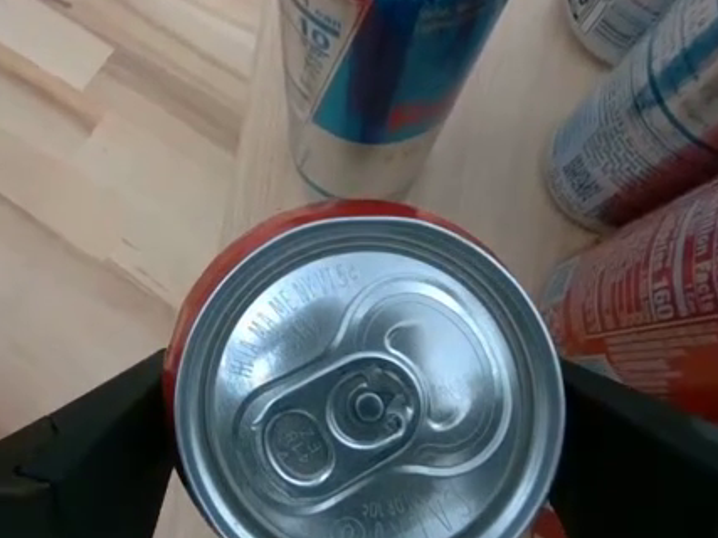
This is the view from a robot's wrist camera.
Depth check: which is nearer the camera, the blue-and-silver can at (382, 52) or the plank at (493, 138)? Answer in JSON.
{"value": "blue-and-silver can"}
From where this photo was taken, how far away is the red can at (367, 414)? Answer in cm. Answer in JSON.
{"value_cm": 7.6}
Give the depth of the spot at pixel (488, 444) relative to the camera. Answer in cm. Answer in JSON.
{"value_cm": 7.8}
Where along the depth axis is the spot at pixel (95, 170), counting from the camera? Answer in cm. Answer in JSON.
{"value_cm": 36.4}
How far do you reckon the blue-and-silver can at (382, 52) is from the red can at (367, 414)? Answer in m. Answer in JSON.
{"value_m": 0.075}
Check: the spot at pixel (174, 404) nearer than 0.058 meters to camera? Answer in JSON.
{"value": false}
